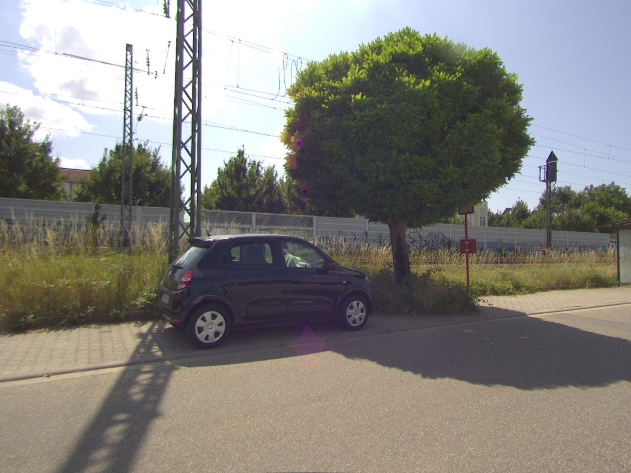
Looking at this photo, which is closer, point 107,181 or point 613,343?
point 613,343

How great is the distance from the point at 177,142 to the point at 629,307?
11.9 m

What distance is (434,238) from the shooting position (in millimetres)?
36759

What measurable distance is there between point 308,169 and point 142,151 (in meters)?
22.8

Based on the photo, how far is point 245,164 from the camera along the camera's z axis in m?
31.2

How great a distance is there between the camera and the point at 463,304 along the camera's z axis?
28.8 feet

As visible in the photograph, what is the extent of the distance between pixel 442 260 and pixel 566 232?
4295 centimetres

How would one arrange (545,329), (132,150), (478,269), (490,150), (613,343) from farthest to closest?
(132,150)
(478,269)
(490,150)
(545,329)
(613,343)

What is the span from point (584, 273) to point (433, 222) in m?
9.99

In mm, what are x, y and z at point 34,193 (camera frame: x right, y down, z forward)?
(-17677, -2585, 24156)

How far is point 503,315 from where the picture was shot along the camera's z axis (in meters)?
8.41

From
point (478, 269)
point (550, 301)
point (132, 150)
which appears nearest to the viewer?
point (550, 301)

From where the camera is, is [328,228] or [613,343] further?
[328,228]

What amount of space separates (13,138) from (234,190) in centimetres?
1419

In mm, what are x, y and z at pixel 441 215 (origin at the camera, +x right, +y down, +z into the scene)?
(2998, -470, 9284)

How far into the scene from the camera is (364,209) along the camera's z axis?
896 centimetres

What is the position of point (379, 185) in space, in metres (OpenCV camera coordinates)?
(1.30, -1.00, 7.90)

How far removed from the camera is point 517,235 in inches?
1693

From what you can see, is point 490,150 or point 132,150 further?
point 132,150

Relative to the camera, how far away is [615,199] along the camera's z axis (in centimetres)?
7053

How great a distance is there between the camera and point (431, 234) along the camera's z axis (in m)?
36.6

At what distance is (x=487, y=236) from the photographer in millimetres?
40519

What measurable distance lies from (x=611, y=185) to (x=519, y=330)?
83.7 meters
